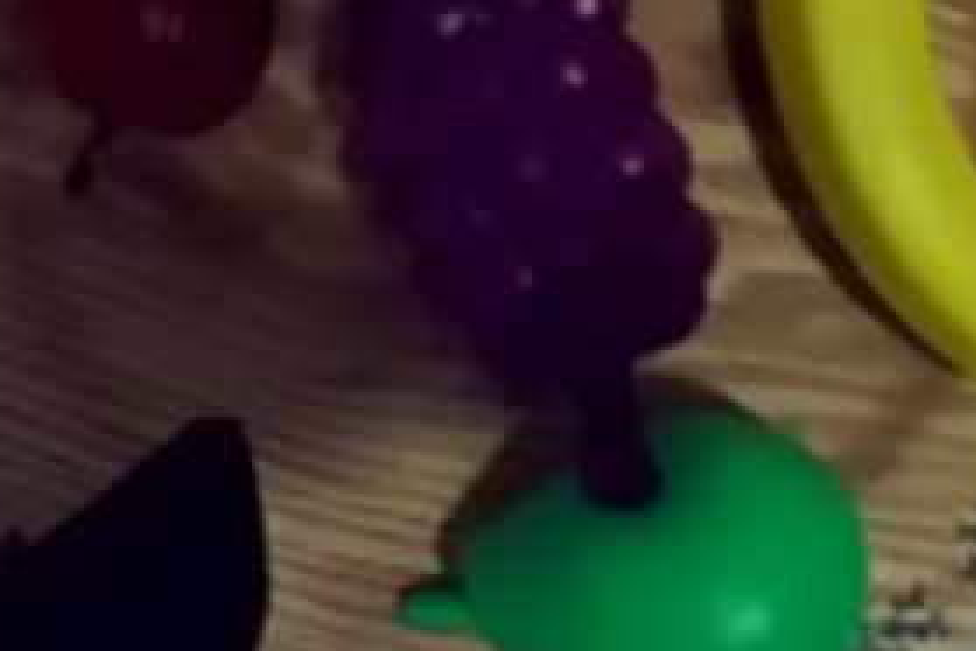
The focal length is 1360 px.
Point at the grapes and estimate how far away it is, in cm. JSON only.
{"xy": [508, 131], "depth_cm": 22.9}
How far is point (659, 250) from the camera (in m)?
0.23
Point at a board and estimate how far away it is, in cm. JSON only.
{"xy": [197, 323], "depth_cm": 27.7}
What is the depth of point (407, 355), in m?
0.29
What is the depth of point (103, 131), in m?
0.27
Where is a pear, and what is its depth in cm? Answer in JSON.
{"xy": [669, 565], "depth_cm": 24.0}
